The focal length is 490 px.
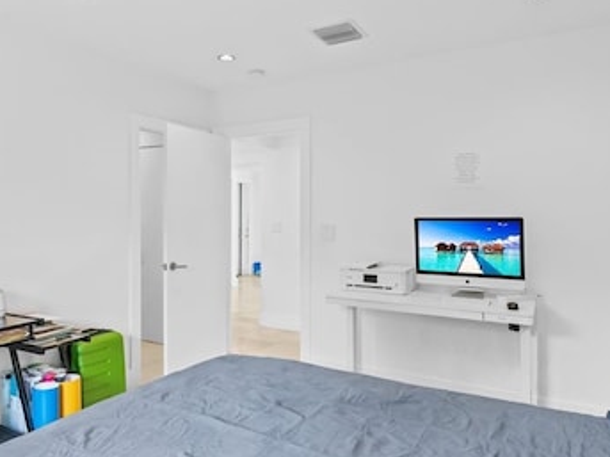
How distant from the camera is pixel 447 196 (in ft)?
11.9

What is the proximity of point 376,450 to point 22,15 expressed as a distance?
2.89 meters

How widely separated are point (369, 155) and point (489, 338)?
1578 mm

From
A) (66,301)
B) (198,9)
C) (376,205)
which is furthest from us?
(376,205)

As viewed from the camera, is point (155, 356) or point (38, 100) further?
point (155, 356)

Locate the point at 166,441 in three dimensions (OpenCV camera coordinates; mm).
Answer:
(-419, 635, 1456)

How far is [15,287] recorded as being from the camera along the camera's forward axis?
288cm

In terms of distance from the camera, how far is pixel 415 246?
3686 millimetres

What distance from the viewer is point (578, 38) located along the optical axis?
10.5 feet

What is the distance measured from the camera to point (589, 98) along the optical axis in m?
3.22

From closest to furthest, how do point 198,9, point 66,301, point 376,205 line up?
point 198,9
point 66,301
point 376,205

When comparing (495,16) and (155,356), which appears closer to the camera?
(495,16)

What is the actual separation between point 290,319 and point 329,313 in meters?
1.85

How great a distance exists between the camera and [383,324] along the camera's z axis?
3851 millimetres

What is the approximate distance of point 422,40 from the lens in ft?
10.9

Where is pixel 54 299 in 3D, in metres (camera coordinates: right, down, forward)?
(-1.65, 0.46, 3.11)

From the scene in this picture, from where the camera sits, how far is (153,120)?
381cm

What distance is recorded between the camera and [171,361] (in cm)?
385

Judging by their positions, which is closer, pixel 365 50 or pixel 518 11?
pixel 518 11

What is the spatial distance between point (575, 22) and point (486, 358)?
2231 mm

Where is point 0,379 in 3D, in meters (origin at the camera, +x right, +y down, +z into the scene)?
(-1.83, 0.90, 2.83)

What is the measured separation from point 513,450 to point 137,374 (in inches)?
116

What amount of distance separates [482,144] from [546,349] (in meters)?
1.42
